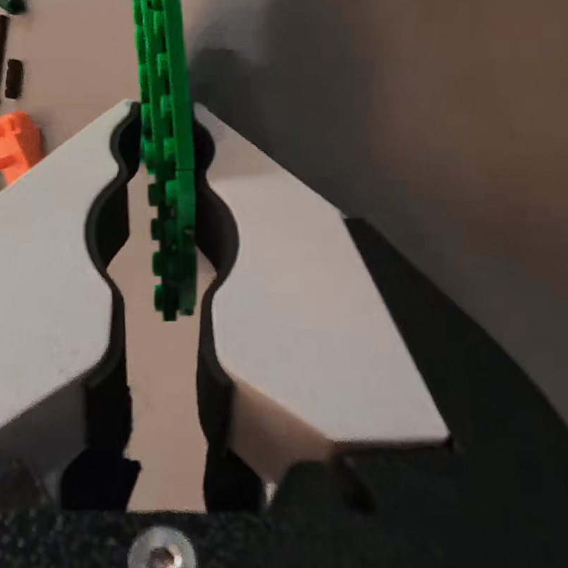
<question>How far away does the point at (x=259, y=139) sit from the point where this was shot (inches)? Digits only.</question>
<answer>5.8</answer>
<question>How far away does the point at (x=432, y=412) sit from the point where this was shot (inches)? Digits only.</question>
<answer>3.0</answer>
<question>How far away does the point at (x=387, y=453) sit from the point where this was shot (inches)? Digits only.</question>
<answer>2.8</answer>
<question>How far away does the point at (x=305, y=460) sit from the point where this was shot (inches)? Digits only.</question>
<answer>2.7</answer>
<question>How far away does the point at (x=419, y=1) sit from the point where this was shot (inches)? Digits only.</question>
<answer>5.0</answer>
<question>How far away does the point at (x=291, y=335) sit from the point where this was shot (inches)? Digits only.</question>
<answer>3.2</answer>
